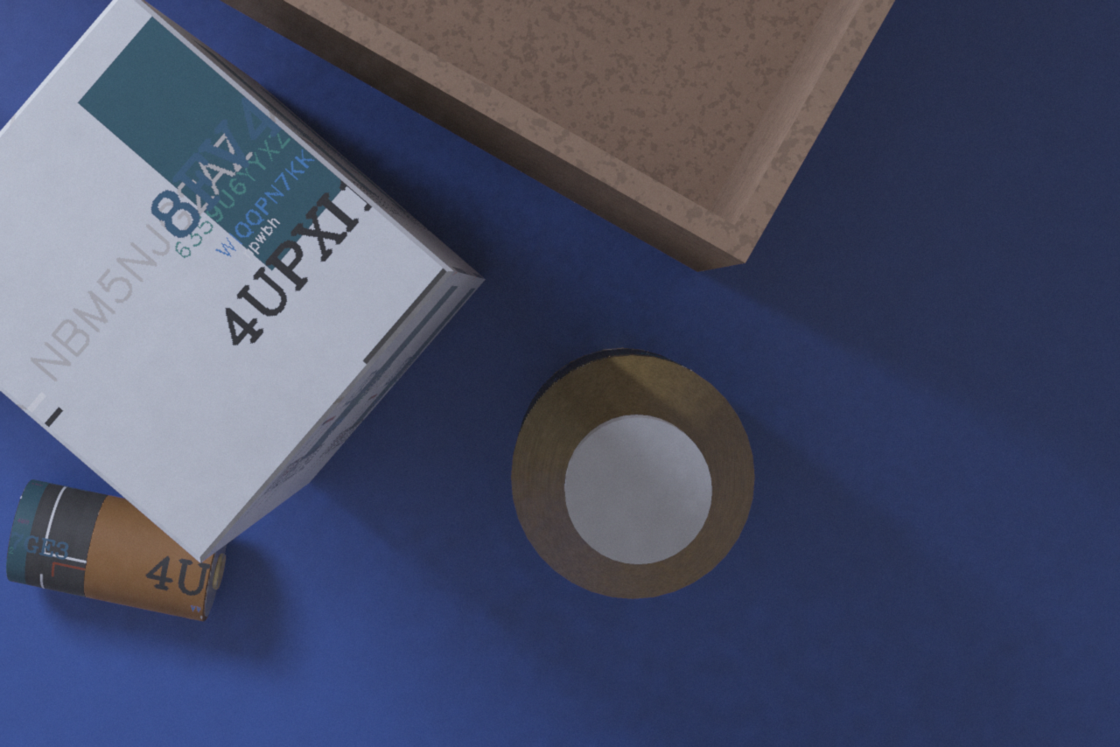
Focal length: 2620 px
Prompt: What depth does the camera see the bottle @ <631, 474> at? Answer in a sentence.
Response: The camera sees the bottle @ <631, 474> at a depth of 53.3 centimetres.

Prompt: Which is the more faraway one, the battery @ <107, 553> or the box @ <199, 279>? Answer in a sentence.
Response: Given the battery @ <107, 553> and the box @ <199, 279>, the farther one from the lens is the battery.

Prompt: How far back from the lens is point <160, 594>? Tell me briefly.
Response: The picture puts point <160, 594> at a depth of 64.2 centimetres.

